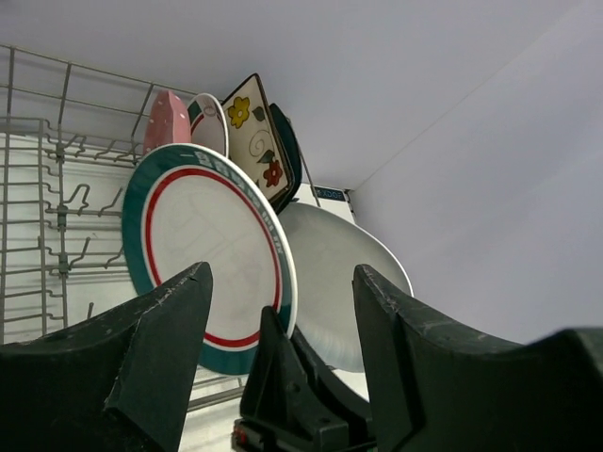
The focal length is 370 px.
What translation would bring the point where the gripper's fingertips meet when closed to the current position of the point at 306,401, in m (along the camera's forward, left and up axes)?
(0.068, -0.013, -0.085)

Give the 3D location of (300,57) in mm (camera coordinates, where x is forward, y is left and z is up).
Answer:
(584, -9, 272)

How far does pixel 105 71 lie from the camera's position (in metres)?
0.516

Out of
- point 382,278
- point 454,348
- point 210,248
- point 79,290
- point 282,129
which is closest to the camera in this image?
point 454,348

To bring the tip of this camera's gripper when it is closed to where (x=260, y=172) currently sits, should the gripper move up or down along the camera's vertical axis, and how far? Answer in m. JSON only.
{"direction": "up", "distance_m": 0.099}

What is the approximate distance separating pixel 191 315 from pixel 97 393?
56mm

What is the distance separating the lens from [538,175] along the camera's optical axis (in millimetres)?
661

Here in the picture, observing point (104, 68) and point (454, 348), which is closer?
point (454, 348)

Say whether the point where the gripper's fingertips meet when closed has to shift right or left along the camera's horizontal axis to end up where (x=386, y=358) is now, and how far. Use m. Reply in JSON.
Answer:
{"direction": "right", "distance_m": 0.029}

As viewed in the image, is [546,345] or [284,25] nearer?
[546,345]

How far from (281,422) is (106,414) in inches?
6.75

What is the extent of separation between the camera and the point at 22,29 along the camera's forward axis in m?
0.441

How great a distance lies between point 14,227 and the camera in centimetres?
48.9

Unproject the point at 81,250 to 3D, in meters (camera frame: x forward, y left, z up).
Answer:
(0.526, 0.305, -0.031)

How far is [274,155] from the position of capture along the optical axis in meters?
0.515

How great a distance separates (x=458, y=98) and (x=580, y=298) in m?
0.442

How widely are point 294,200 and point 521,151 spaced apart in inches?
17.28

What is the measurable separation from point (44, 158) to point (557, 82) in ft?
2.809

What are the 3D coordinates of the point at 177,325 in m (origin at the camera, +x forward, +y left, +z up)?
(0.108, 0.034, -0.028)

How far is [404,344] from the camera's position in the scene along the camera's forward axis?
0.259ft

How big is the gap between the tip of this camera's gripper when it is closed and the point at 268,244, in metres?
0.131

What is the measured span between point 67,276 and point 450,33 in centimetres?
70.2

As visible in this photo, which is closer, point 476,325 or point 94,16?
point 94,16

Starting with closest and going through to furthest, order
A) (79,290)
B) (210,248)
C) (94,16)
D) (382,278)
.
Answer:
(382,278), (210,248), (94,16), (79,290)

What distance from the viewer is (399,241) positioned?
886 mm

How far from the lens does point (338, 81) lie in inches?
25.60

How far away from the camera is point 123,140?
627mm
